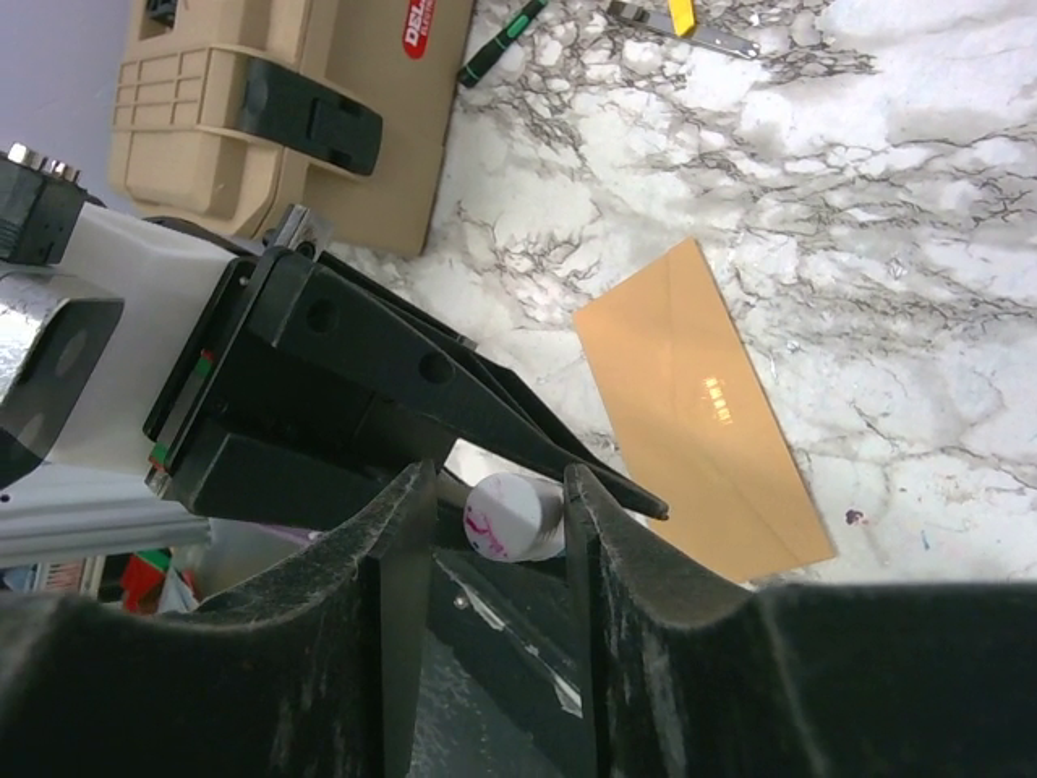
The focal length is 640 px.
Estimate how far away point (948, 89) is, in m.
0.340
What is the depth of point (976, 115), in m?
0.331
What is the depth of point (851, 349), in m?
0.365
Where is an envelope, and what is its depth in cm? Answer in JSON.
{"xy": [700, 441], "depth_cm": 41.7}
